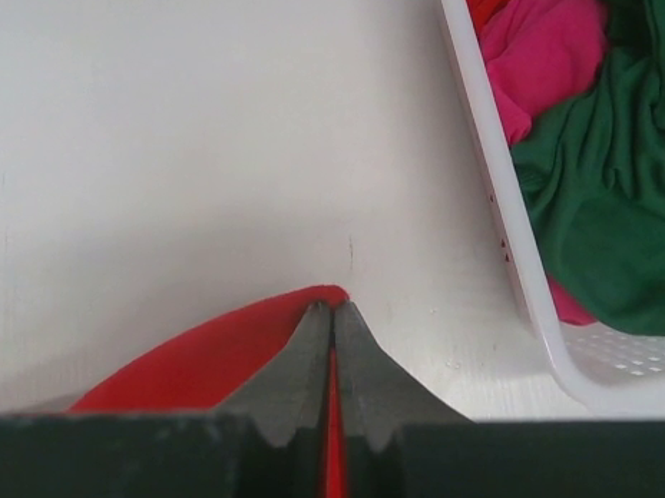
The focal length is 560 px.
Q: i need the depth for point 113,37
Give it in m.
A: Somewhere near 0.399 metres.
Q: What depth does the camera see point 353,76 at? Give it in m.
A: 0.411 metres or so.
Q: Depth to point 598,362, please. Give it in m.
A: 0.320 metres from the camera.
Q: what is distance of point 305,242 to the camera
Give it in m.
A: Roughly 0.385 metres.
